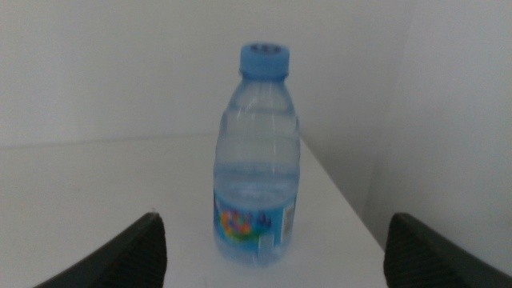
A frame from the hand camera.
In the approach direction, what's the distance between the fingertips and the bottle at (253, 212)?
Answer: 12 centimeters.
